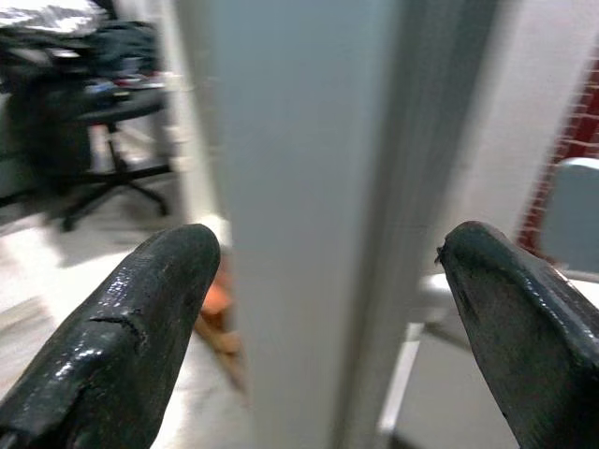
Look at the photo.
Operator: Report the depth value at point <578, 78>. Measure in centimetres.
Robot: 66.1
Operator: Which is farther away in this picture, point <33, 305> or point <201, 397>?
Robot: point <33, 305>
Operator: Point <133, 265> — depth? Measure in centimetres.
Robot: 7.1
Operator: I'm checking: point <580, 92> further than 100 cm from the camera? Yes or no?
Robot: no
Operator: Quick one: point <164, 332> nearer the lens than point <37, 29>? Yes or no?
Robot: yes
Operator: How distant is point <33, 305> from point <578, 78>? Measure in centimetres.
Robot: 141.5
